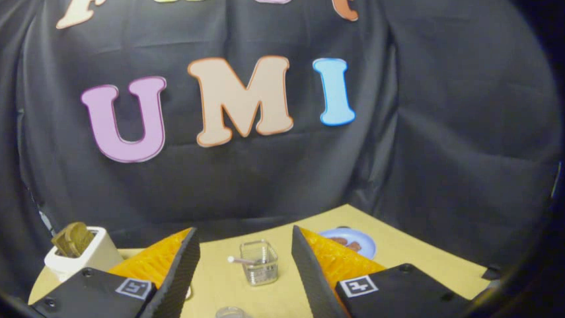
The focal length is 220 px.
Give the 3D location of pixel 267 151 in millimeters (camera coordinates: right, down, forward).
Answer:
(-52, -30, 783)

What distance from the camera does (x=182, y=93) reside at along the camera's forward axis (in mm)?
613

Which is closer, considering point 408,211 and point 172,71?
point 172,71

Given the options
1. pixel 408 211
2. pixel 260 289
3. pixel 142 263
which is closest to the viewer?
pixel 142 263

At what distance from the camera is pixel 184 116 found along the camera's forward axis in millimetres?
630

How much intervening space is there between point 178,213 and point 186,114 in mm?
405

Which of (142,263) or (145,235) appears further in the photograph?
(145,235)

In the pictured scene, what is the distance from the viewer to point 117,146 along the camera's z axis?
551 mm

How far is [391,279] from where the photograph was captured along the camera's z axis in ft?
0.24

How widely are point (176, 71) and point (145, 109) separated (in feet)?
0.58

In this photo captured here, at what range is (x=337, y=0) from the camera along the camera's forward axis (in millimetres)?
869

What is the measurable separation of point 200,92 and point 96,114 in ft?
1.21

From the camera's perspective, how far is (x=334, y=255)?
11.0cm

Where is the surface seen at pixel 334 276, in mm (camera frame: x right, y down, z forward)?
(28, 66, 90)

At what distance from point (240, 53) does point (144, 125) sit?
0.44 metres

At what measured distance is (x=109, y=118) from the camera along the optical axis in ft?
1.71

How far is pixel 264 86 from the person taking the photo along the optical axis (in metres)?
0.73
